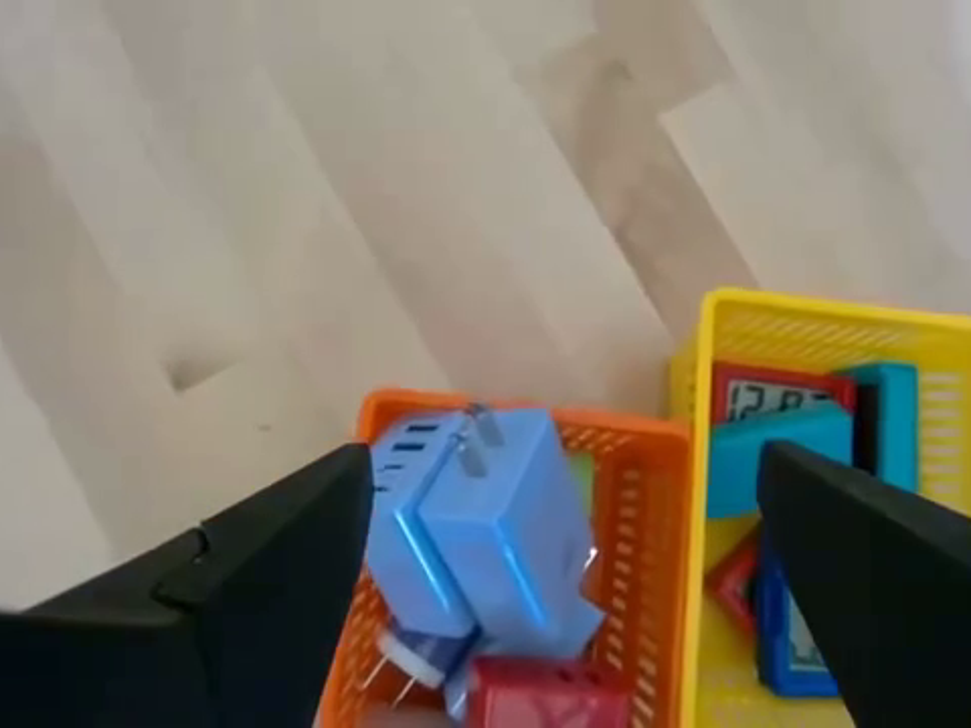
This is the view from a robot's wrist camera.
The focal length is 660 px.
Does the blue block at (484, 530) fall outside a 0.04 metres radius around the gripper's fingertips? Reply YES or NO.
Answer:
YES
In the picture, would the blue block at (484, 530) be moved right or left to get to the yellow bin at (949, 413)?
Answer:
right
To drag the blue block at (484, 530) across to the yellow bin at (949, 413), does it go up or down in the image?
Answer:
up
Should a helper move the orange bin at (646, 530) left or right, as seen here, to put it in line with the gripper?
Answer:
left
